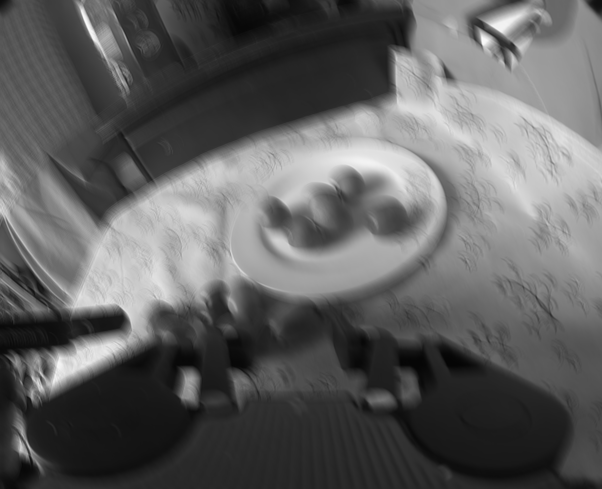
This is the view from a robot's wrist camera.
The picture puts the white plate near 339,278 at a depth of 19.9 centimeters.
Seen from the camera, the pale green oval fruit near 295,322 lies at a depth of 17.3 centimeters.
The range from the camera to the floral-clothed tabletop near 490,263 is 16.7 centimeters.
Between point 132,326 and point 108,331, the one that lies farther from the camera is point 132,326.
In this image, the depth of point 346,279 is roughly 19.6 centimeters.
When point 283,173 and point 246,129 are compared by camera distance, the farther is point 246,129.
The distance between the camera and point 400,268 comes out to 18.4 centimeters.
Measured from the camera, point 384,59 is 31.0 centimeters away.
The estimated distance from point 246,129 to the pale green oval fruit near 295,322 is 31.5 centimeters.
